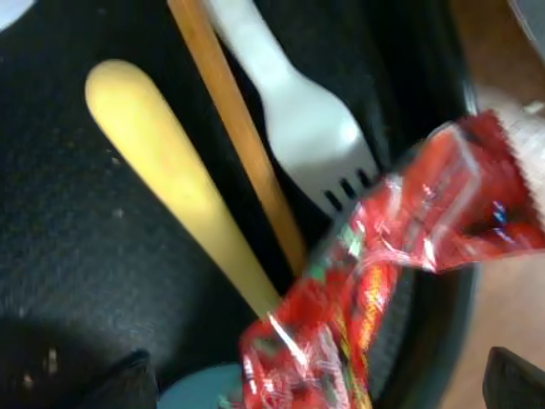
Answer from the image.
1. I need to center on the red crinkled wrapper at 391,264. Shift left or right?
Right.
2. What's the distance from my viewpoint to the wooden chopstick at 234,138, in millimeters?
~122 millimetres.
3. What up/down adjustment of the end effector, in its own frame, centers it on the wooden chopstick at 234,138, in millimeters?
Up by 42 millimetres.
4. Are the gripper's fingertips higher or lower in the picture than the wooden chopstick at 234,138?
Lower.
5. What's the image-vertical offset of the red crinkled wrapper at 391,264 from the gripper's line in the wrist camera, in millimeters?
Up by 11 millimetres.
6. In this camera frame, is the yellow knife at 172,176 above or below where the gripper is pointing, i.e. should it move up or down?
Up.
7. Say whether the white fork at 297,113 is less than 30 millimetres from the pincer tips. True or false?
False.
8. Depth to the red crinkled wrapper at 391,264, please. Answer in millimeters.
~118 millimetres.
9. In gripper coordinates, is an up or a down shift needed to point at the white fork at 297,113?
Up.
